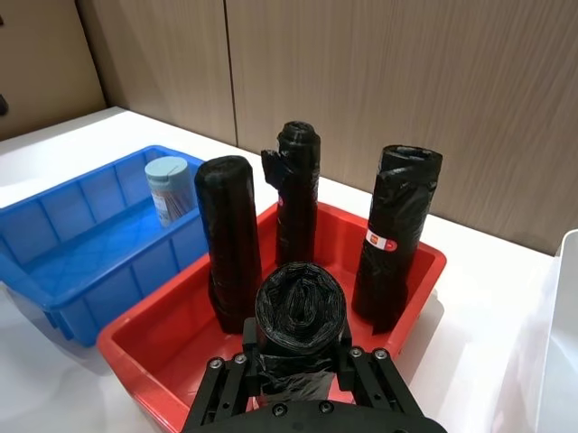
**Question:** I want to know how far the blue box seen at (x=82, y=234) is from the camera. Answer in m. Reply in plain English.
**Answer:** The blue box seen at (x=82, y=234) has a depth from the camera of 0.438 metres.

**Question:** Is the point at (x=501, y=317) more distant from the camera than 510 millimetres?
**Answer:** No.

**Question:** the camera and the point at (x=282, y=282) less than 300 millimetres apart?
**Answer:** Yes.

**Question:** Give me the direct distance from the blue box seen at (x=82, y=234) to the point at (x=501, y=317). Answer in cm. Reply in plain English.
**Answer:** The distance of the blue box seen at (x=82, y=234) from the point at (x=501, y=317) is about 48.2 centimetres.

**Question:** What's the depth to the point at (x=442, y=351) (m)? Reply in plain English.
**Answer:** The distance from the camera to the point at (x=442, y=351) is 0.320 metres.

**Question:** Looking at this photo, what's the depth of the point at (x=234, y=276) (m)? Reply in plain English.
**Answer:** Along the camera's viewing axis, the point at (x=234, y=276) is 0.285 metres out.

